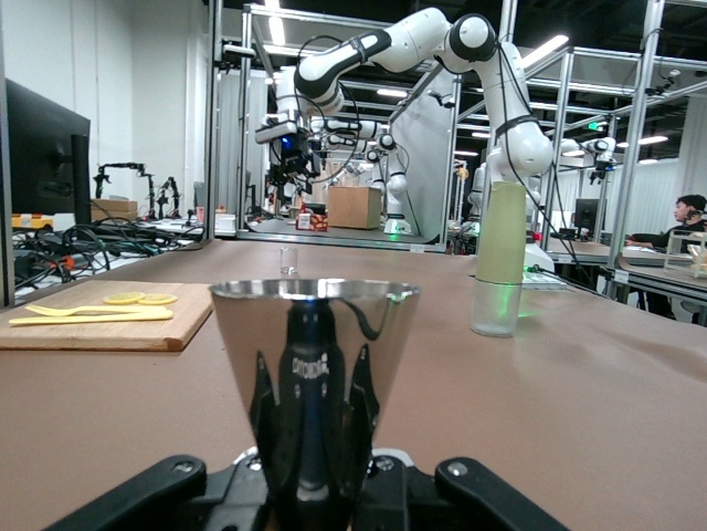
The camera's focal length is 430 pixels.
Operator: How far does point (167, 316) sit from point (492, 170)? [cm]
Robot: roughly 79.2 cm
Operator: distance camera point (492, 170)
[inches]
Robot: roughly 40.2 in
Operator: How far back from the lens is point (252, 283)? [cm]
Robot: roughly 10.7 cm
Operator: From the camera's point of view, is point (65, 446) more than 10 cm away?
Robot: yes
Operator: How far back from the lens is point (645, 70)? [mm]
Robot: roughly 1792 mm
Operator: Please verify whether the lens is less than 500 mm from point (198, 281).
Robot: no
